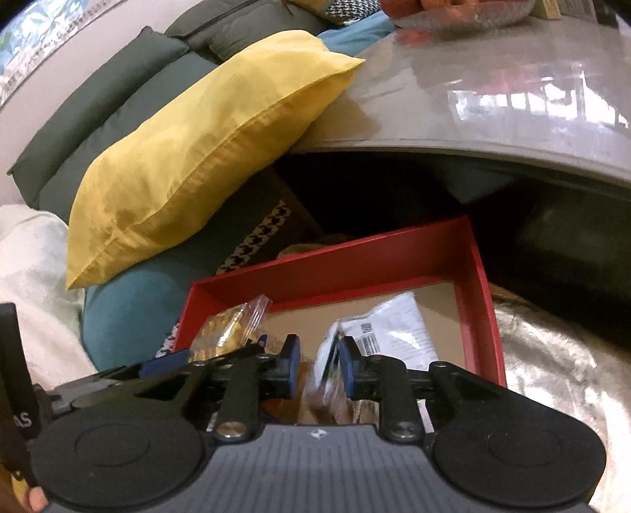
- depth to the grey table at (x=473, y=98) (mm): 152
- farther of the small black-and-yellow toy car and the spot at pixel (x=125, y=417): Not found
